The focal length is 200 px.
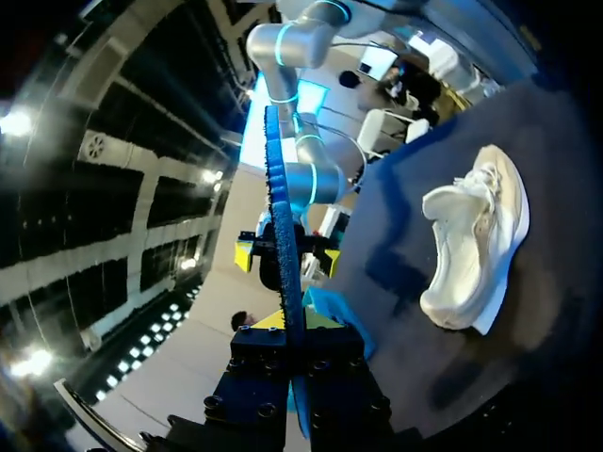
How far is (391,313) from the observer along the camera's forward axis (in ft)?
1.328

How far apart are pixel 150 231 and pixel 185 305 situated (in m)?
2.457

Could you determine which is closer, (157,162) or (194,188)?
(157,162)

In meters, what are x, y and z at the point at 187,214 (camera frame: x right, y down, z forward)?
(-3.060, -0.454, 4.849)

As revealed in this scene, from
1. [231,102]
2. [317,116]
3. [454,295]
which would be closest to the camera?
[454,295]

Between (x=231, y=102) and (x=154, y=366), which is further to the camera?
(x=231, y=102)

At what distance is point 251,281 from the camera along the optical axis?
2.739 m

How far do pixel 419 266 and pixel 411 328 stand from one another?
13.4cm

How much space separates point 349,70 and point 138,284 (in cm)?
599.3

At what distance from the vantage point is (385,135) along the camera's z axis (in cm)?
173.5

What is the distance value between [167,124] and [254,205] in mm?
2914

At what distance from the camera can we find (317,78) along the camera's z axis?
1.928m

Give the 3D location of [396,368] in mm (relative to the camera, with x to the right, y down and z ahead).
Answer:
(194, 277, 294)

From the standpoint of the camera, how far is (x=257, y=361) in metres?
0.065

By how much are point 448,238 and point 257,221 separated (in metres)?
2.381

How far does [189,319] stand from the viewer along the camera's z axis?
2086mm

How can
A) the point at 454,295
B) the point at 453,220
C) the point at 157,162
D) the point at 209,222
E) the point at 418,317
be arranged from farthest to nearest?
the point at 209,222, the point at 157,162, the point at 418,317, the point at 453,220, the point at 454,295

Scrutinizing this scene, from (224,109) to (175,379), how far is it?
568.4 cm

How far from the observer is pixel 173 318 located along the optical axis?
170.23 inches

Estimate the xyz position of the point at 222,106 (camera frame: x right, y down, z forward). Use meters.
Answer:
(-2.033, -3.283, 4.254)

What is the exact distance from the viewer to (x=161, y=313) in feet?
13.954

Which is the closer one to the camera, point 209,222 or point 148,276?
point 148,276

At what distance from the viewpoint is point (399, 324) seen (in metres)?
0.361
